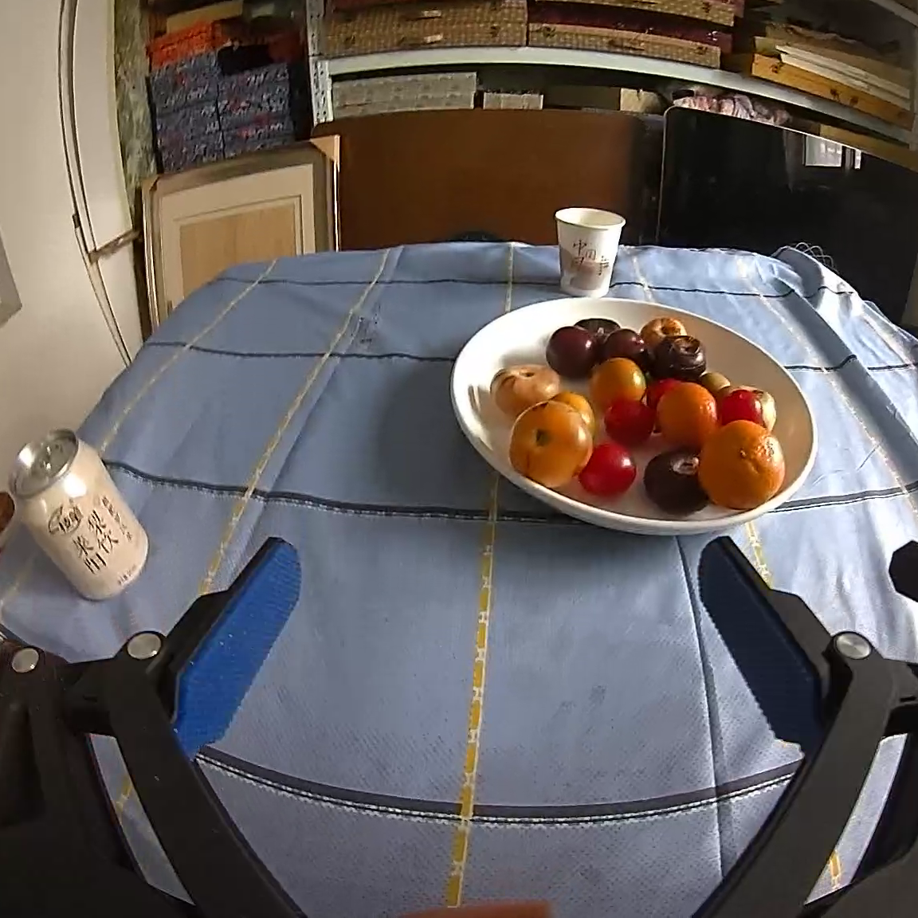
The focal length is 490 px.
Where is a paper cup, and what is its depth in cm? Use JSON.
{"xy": [586, 233], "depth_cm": 46.6}
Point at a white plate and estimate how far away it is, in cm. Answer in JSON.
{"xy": [520, 333], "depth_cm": 39.3}
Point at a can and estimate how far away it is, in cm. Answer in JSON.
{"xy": [96, 516], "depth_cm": 19.4}
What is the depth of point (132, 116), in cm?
99.8
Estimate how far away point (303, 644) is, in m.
0.210
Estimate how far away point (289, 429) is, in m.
0.339
